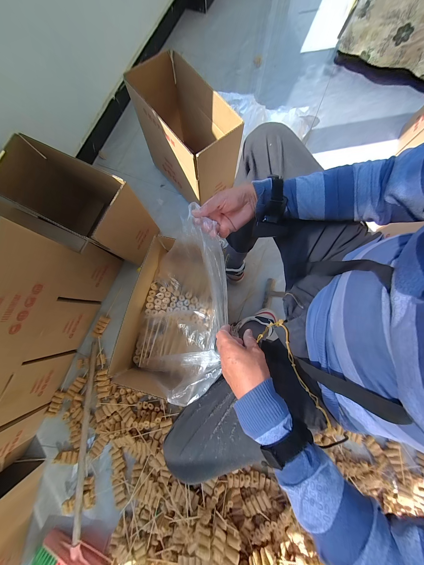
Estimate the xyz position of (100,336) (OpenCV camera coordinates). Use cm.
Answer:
(-44.7, 21.5, 75.5)

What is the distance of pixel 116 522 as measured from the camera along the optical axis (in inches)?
25.97

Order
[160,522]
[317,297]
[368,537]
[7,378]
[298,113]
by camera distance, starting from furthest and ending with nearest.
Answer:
[298,113], [160,522], [7,378], [317,297], [368,537]

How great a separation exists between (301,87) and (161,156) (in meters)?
0.938

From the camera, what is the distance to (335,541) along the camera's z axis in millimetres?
195

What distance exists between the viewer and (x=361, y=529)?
0.196m

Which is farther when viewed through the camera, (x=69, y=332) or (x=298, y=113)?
(x=298, y=113)

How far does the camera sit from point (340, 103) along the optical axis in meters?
1.000

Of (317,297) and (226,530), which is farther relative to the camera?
(226,530)

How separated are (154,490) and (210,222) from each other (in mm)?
847

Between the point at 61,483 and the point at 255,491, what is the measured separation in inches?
27.89

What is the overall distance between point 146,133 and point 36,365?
2.928 feet

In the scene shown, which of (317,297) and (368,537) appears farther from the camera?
(317,297)

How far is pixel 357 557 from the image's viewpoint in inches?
7.27

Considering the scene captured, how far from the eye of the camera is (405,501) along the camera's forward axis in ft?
2.075

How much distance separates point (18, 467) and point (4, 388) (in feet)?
1.262

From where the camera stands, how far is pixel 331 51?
1073mm

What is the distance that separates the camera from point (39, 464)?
26.48 inches

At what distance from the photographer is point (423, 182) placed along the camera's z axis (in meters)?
0.245

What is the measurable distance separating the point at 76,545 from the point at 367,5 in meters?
2.453

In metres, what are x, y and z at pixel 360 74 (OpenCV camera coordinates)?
(0.818, -1.143, 1.035)

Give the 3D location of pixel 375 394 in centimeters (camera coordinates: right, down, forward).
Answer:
(21.0, 14.4, 24.2)

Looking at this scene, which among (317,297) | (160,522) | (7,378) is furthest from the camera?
(160,522)
